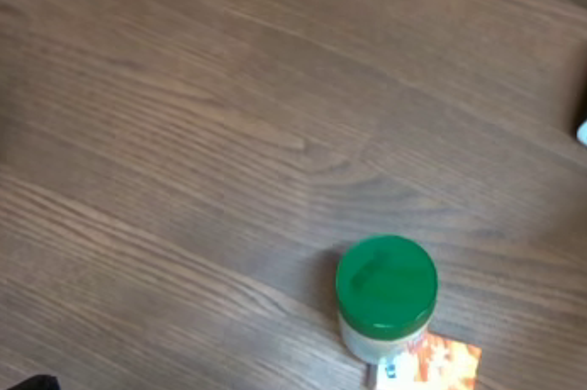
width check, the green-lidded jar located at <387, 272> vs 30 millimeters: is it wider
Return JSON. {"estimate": true}
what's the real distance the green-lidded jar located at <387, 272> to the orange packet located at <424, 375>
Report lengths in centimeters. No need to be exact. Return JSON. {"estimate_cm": 10}
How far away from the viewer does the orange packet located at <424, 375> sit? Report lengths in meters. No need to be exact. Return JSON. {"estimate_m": 0.40}
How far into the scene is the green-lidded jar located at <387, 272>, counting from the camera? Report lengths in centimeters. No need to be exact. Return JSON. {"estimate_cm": 35}
